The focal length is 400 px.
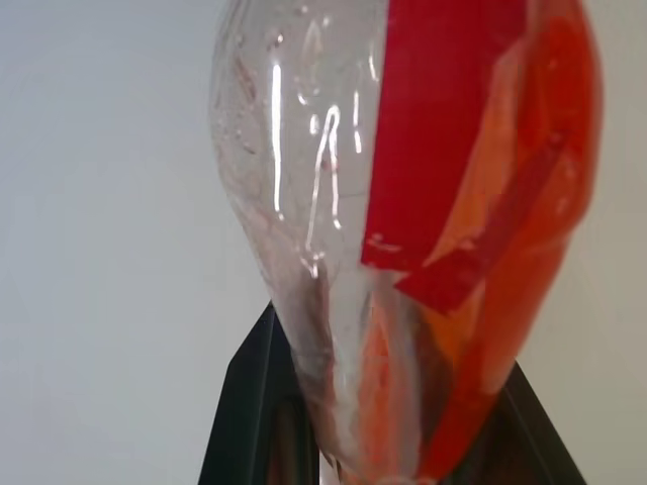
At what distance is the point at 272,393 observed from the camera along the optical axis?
63mm

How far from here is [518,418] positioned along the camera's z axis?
0.06m
